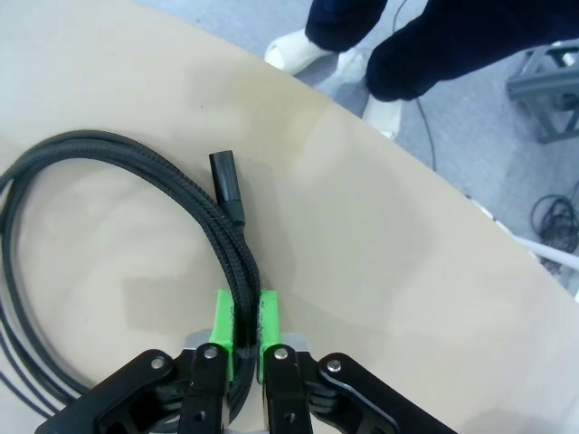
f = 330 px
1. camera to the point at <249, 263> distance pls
5.5 inches.
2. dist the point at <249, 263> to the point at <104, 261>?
2.9 inches.
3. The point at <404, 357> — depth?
6.7 inches.
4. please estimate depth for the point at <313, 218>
5.9 inches.
